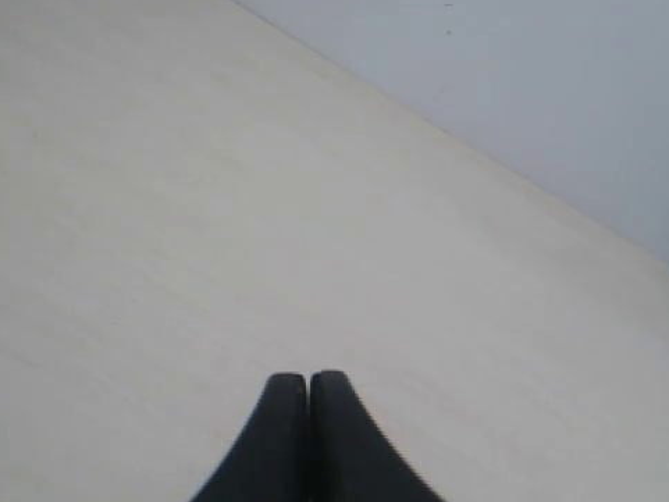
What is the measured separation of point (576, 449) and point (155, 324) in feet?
0.897

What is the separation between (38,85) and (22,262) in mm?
138

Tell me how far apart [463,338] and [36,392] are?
27.1cm

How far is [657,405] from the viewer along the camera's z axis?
0.528 meters

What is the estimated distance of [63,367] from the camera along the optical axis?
285mm

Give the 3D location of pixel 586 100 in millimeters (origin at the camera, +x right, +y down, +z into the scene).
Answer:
(223, -134, 623)

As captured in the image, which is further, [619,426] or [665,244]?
[665,244]

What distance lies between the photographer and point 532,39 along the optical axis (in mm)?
593

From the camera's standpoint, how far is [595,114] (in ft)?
2.067

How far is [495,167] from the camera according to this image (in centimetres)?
66.9

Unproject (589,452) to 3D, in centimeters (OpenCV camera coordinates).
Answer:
(15.7, 12.5, 44.2)

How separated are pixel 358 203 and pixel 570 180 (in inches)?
11.09

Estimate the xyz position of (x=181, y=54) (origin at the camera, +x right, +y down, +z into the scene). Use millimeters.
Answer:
(-114, -146, 504)

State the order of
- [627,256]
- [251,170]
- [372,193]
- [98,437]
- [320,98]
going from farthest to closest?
1. [627,256]
2. [320,98]
3. [372,193]
4. [251,170]
5. [98,437]

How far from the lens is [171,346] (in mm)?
322

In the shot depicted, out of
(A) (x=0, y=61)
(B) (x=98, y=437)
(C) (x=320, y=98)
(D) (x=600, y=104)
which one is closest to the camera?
(B) (x=98, y=437)

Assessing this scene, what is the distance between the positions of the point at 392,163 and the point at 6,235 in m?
0.328

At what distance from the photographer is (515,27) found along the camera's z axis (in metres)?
0.588

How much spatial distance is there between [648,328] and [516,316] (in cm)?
17.3

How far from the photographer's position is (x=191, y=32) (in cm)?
53.4

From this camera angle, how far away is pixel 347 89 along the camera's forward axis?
2.011ft

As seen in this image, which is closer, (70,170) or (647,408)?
(70,170)
